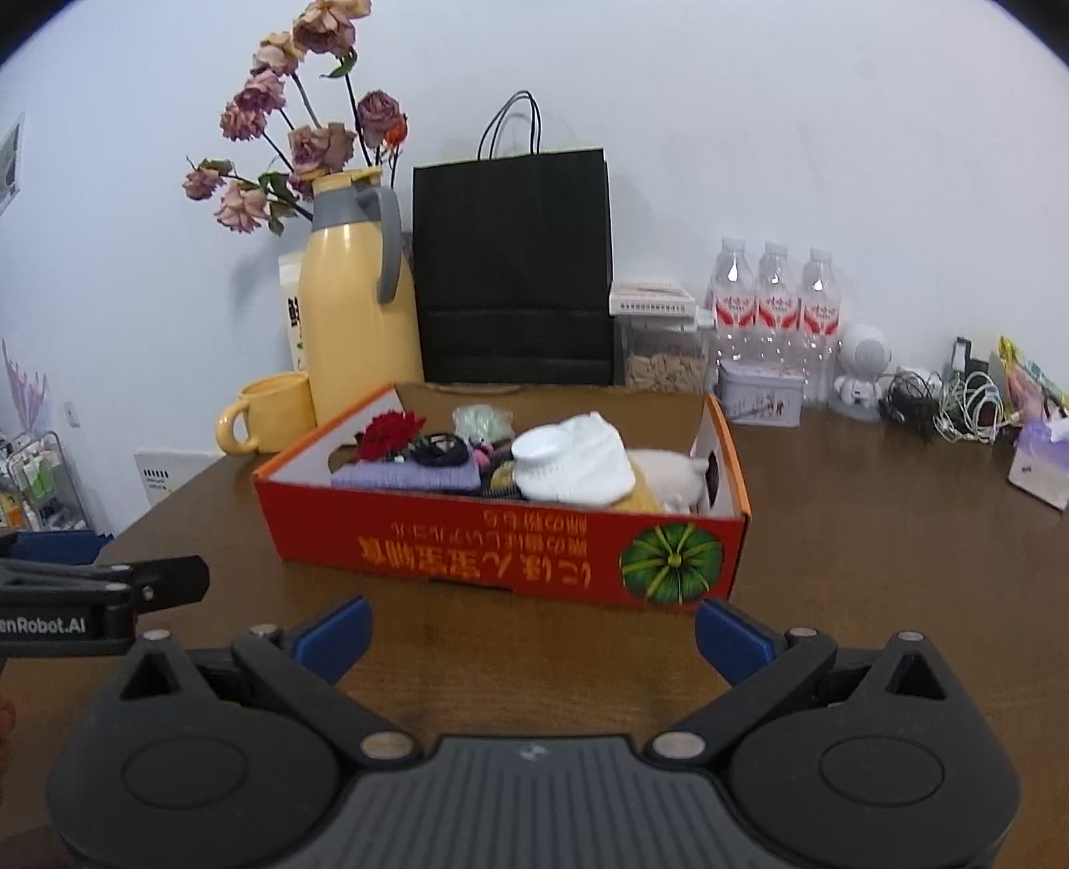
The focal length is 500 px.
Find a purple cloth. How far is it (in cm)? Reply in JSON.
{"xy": [365, 474], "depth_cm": 32.8}
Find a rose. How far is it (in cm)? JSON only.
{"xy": [380, 113], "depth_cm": 43.4}
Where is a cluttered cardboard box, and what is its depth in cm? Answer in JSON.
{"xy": [525, 547], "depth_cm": 28.2}
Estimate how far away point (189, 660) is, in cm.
6.6
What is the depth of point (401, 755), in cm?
5.3
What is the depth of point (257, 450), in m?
0.540
